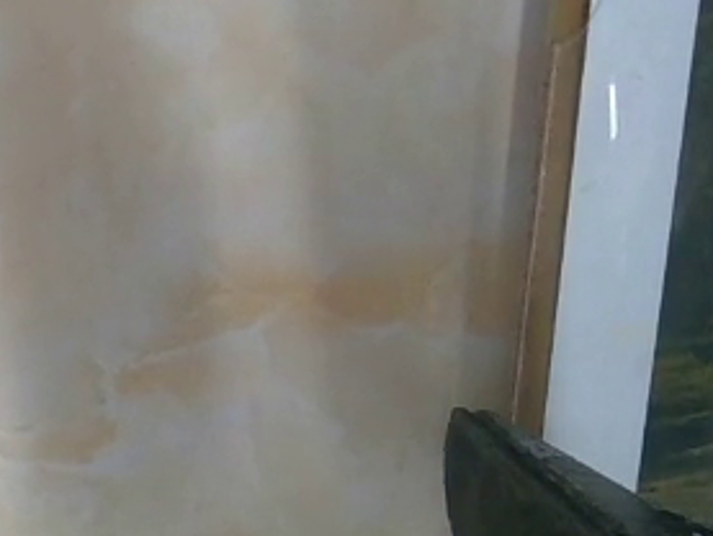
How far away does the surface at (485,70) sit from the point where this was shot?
approximately 15.0 cm

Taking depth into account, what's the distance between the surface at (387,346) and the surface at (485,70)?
approximately 3.9 cm

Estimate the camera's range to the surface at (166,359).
approximately 16.2 cm

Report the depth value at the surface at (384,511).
approximately 16.0 cm

